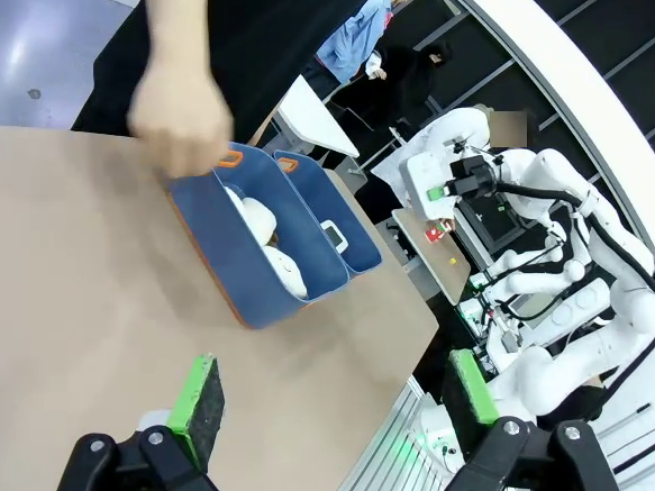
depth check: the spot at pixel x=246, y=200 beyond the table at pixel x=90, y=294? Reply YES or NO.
YES
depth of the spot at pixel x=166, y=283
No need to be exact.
47 cm
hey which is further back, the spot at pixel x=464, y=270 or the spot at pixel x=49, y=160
The spot at pixel x=464, y=270
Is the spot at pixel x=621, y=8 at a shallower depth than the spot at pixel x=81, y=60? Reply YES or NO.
NO
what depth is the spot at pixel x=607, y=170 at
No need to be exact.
349 cm
